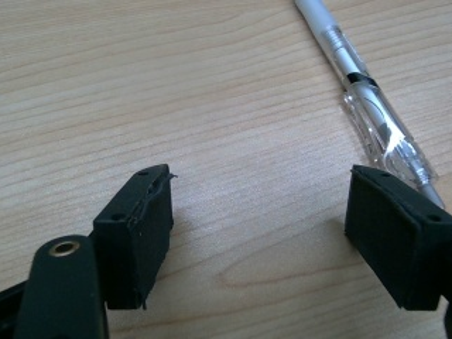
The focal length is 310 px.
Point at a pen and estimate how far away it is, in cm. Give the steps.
Pixel: (373, 117)
Endpoints: (349, 117), (384, 95)
Apparent span = √((384 - 349)² + (117 - 95)²) = 41 px
Physical span ≈ 1.7 cm
Distance = focal length · physical span / apparent span = 310 · 1.7 / 41 = 12.9 cm
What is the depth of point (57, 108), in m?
0.136
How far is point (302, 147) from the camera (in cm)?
12.6
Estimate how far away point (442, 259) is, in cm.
6.5
